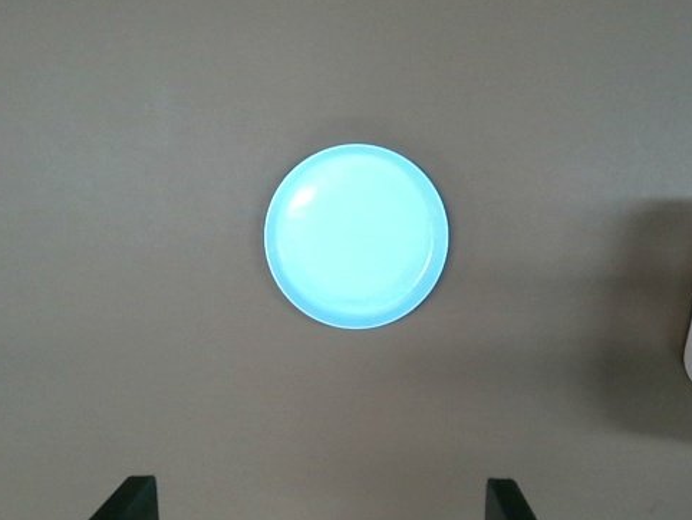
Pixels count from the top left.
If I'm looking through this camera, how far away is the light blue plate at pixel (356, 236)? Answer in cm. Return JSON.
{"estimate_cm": 58.0}

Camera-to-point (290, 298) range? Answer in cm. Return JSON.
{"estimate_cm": 57.6}

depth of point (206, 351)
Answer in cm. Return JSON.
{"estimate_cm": 59.9}

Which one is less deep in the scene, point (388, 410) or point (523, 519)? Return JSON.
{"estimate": "point (523, 519)"}

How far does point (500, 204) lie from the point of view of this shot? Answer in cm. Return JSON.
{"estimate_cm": 58.1}

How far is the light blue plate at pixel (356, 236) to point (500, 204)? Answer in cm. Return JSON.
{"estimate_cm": 15.3}

